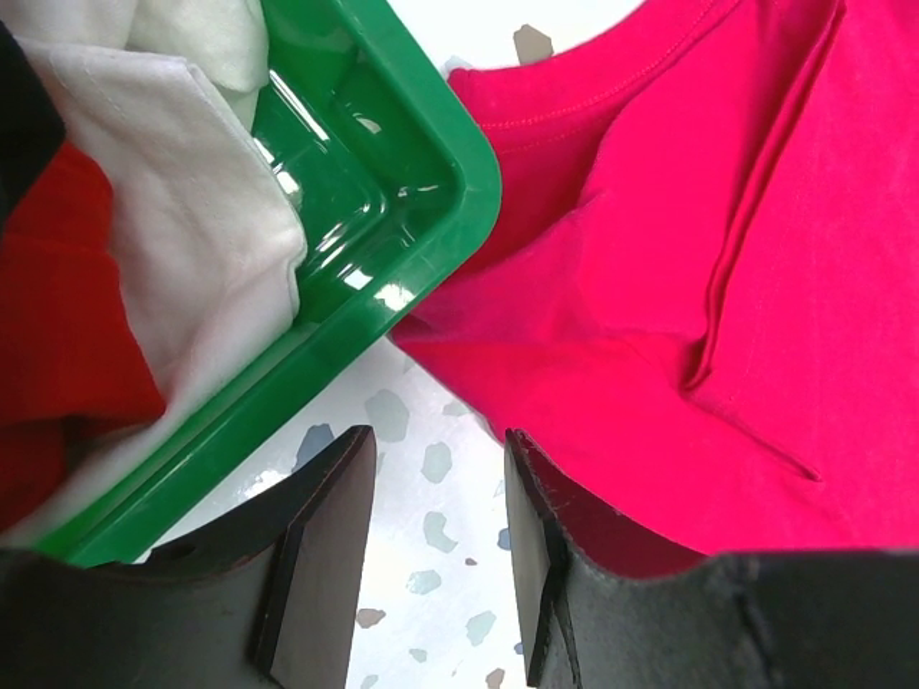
Point to any red hem, then give the depth in centimetres. Not visible? Then just say "unknown".
(646, 359), 23.2cm
